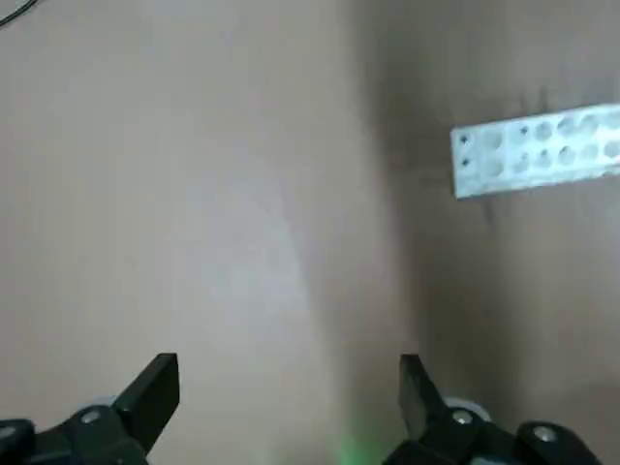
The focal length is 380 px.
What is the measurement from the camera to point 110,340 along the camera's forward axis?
64.6 cm

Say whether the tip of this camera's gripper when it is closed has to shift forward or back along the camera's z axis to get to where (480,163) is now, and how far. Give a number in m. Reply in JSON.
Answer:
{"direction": "forward", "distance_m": 0.310}

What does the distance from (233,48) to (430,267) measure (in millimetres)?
440

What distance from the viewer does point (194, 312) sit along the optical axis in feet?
2.063

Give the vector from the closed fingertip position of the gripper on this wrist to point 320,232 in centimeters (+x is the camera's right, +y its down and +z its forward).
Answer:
(2.1, -5.8, 43.4)

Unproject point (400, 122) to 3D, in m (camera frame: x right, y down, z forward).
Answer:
(0.129, -0.168, 0.545)

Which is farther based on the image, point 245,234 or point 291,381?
point 291,381

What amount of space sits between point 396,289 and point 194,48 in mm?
471

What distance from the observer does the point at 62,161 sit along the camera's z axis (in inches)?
22.40

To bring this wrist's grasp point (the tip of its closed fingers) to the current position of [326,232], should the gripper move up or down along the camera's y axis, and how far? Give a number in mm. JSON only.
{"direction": "up", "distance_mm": 60}

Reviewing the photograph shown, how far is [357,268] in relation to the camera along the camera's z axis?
1.981ft

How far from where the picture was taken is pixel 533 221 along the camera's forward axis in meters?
0.579

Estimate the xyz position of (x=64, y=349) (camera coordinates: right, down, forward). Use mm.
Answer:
(-433, 195, 652)

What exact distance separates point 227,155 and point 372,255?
0.891ft

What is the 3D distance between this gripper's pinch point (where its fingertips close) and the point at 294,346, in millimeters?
504

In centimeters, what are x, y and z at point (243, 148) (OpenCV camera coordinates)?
(-10.1, -13.3, 55.9)

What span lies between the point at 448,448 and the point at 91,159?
24.75 inches

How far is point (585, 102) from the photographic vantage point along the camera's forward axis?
1.751 ft

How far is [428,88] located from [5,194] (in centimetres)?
66.4

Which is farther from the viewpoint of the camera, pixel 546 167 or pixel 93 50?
pixel 93 50

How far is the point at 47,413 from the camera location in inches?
27.02

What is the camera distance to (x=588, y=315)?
0.617 m

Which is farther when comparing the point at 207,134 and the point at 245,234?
the point at 245,234

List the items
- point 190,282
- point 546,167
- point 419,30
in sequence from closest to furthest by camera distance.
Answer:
1. point 546,167
2. point 419,30
3. point 190,282

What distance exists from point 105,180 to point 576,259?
75.1 cm

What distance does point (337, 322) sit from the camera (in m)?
0.628

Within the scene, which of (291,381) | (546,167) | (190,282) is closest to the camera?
(546,167)
